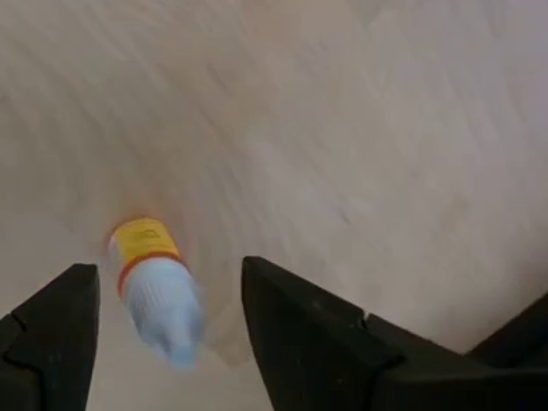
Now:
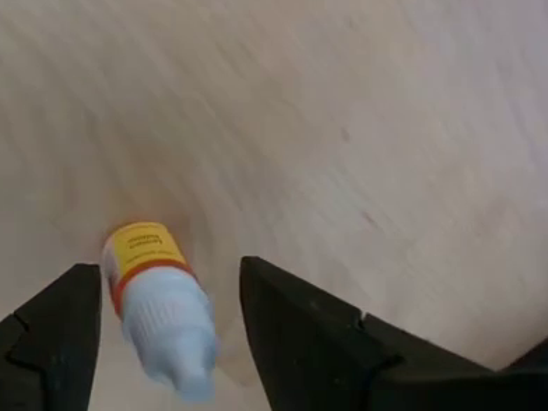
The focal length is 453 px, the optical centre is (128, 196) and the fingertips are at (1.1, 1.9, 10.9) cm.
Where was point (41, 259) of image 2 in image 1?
[53, 253]
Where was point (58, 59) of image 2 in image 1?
[70, 79]
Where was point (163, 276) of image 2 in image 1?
[160, 265]
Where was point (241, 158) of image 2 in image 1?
[229, 163]
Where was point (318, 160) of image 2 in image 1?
[297, 164]
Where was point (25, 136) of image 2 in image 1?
[42, 145]
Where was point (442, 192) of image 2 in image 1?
[409, 194]
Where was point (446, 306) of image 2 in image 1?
[418, 295]
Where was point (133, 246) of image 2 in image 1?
[134, 240]
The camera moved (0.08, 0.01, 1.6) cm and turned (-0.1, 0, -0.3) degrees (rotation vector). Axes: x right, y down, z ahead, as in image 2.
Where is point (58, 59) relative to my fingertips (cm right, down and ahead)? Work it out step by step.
Match in image 1: (70, 79)
Lens distortion: small
Corrected for the turn = (70, 79) rotated by (0.1, 0, 0.3) degrees = (71, 78)
Parallax in y = 78 − 59 = 19 px
Pixels from centre = 78 − 196 = -118 px
Depth = (focal length × move down − pixels from centre × move ahead) / parallax = (453 × 0.01 − (-118) × 1.6) / 19 = (4.53 − (-188.8)) / 19 = 193.33 / 19 = 10.2 cm
Right of the camera = (x − centre x) × depth / focal length = (58 − 128) × 10.2 / 453 = -1.6 cm
Down from the camera = (y − centre y) × depth / focal length = (59 − 196) × 10.2 / 453 = -3.1 cm
Offset = (right, down, depth) − fingertips = (-1.6, -3.1, 10.2) − (1.1, 1.9, 10.9) = (-2.7, -5.0, -0.7) cm
Would closing now pinch that exact spot? no
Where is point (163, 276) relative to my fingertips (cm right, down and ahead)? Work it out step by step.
Match in image 1: (160, 265)
Lens distortion: small, but the point shifts too little to triangulate reliably
Depth ≈ 8.7 cm
Right of the camera = (x − centre x) × depth / focal length = (163 − 128) × 8.7 / 453 = 0.7 cm
Down from the camera = (y − centre y) × depth / focal length = (276 − 196) × 8.7 / 453 = 1.5 cm
Offset = (right, down, depth) − fingertips = (0.7, 1.5, 8.7) − (1.1, 1.9, 10.9) = (-0.4, -0.4, -2.2) cm
Would closing now pinch that exact spot? maybe
